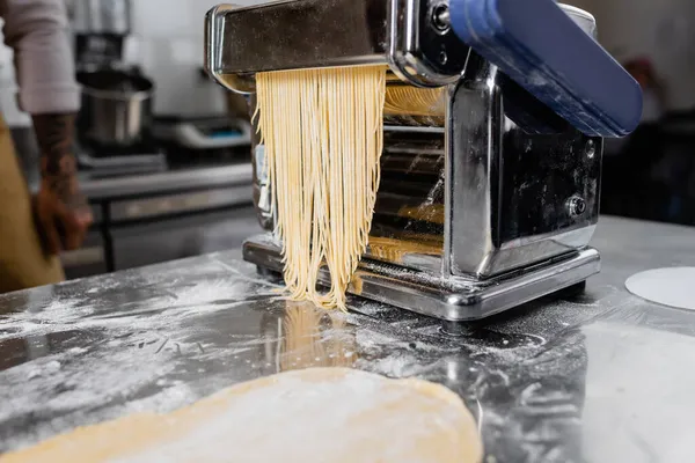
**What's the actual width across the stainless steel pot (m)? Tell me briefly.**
Best guess: 0.19 m.

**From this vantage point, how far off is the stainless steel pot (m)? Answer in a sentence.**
It's roughly 2.61 m from the lens.

